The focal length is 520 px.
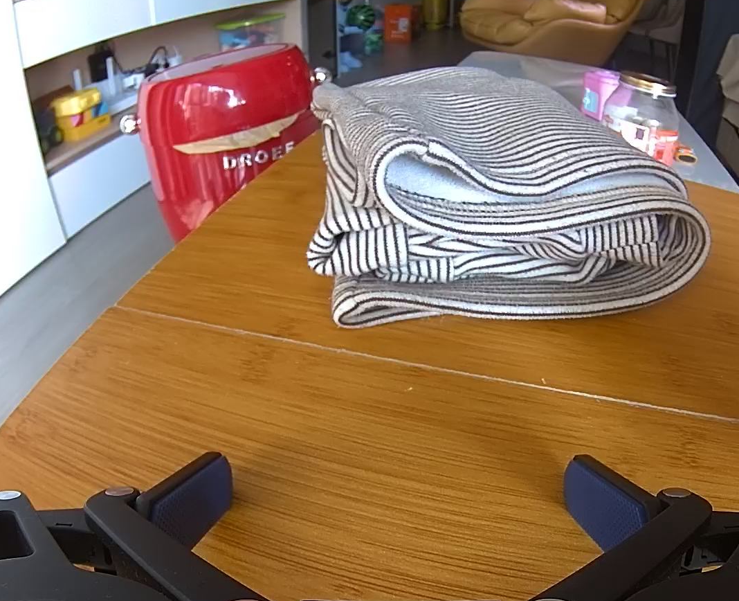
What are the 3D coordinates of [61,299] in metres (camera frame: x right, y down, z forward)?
(-0.786, -0.016, 1.158)

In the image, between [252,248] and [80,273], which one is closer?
[252,248]

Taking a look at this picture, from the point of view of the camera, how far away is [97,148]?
1425 millimetres

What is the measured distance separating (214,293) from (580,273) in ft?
0.547

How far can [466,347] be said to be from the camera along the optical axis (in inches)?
7.97

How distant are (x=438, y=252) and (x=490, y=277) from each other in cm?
3.2

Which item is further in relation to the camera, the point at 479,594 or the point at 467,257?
the point at 467,257

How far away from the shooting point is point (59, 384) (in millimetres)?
191

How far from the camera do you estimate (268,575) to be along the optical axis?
12.8cm

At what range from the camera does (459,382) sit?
0.188m

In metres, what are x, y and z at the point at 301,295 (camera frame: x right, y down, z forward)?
(-0.031, -0.003, 0.235)

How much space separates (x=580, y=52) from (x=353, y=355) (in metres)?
2.246

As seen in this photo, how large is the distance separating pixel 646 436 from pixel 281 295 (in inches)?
6.48

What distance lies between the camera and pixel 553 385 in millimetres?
184

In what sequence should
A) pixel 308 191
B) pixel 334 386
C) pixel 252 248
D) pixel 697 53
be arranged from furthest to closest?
pixel 697 53 > pixel 308 191 > pixel 252 248 > pixel 334 386

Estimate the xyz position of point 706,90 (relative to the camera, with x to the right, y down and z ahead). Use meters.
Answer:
(1.503, -0.990, 1.853)

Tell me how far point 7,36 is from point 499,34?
187.2cm

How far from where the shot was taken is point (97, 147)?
142.0cm

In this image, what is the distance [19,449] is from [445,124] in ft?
0.705

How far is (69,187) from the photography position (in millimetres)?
1352

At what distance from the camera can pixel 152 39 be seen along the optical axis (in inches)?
73.64

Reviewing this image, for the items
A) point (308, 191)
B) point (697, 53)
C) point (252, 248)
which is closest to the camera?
point (252, 248)
